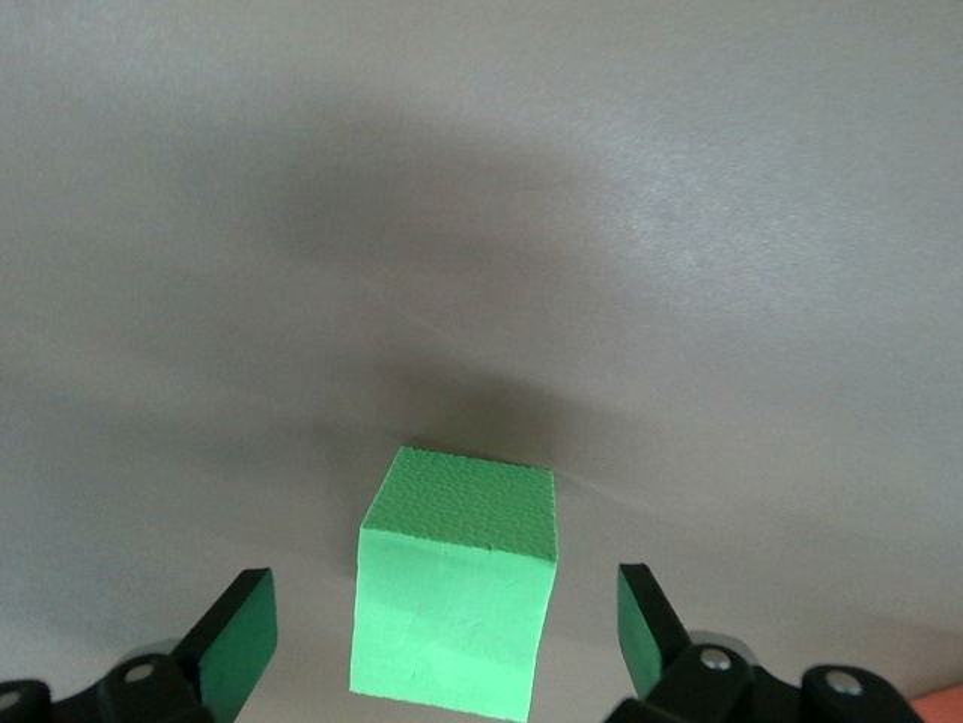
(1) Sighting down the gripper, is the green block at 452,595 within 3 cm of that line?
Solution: Yes.
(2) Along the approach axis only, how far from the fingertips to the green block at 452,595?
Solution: About 1.4 cm.
